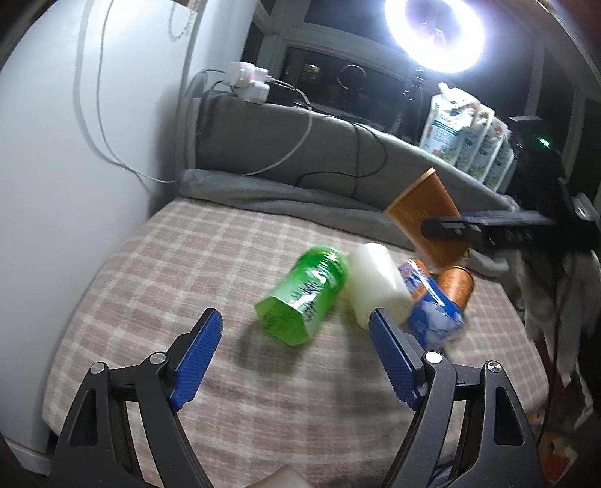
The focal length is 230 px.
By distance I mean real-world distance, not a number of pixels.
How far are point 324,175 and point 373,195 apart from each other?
0.11 metres

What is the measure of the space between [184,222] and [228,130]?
200 millimetres

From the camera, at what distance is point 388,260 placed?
280mm

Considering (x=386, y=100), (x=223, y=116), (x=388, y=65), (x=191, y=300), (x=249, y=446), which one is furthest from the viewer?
(x=386, y=100)

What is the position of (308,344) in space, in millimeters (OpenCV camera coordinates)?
(13, 103, 236)

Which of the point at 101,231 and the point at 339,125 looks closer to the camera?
the point at 101,231

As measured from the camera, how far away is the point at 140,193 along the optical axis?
0.35m

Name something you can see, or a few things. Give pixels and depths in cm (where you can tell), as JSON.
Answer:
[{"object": "wall", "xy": [75, 169]}, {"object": "checked blanket", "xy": [188, 263], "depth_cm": 28.6}, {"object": "white cup", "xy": [376, 285], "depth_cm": 24.9}, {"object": "blue packet", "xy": [432, 312], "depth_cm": 24.5}, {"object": "grey cushion", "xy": [269, 134], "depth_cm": 39.6}]

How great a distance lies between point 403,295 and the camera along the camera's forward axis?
9.37 inches

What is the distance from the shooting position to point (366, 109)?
1014mm

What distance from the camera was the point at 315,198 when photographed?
1.441ft

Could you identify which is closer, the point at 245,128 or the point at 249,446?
the point at 249,446

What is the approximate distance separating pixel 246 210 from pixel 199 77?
33.2 cm

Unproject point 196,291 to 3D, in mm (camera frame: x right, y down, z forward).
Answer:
(-118, 50, 254)

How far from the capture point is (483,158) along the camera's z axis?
0.46 meters

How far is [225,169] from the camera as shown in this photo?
44.3 centimetres

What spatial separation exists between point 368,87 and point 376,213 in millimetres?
930

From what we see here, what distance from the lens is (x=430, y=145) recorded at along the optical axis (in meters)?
0.49
